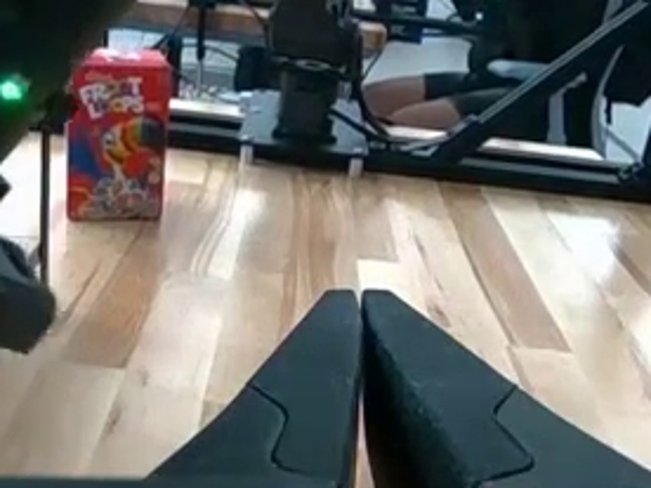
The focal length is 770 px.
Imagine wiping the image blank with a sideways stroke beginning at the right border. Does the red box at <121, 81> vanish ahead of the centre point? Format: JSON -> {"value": "no"}
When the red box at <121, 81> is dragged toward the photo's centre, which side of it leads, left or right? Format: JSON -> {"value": "right"}
